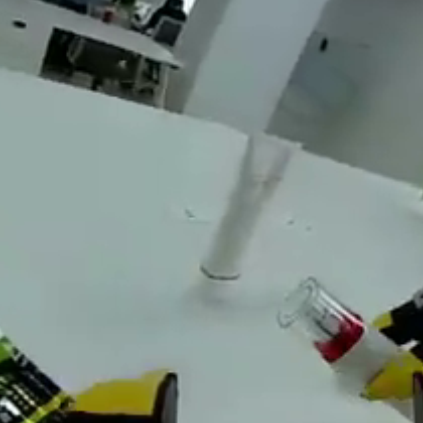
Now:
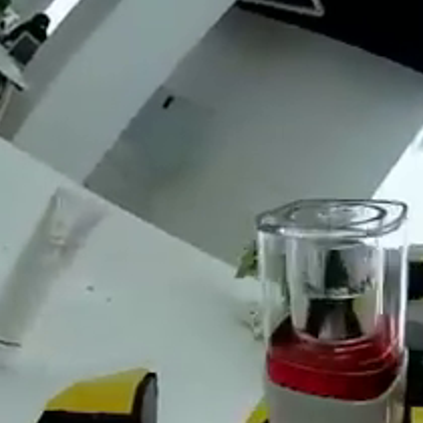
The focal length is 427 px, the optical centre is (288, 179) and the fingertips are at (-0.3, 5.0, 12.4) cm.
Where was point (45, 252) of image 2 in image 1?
[250, 190]
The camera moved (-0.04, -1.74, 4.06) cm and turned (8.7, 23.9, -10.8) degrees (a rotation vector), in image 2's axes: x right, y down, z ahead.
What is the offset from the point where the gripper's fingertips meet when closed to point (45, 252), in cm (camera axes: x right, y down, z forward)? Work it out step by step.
Match in image 1: (250, 190)
Lens distortion: too large to triangulate
Estimated depth ≈ 30.6 cm
Right of the camera ≈ -20.0 cm
Down from the camera ≈ 6.1 cm
Offset = (right, down, depth) − fingertips = (-20.0, 6.1, 30.6) − (-0.3, 5.0, 12.4) = (-19.7, 1.1, 18.2) cm
Would closing now pinch that exact spot? no
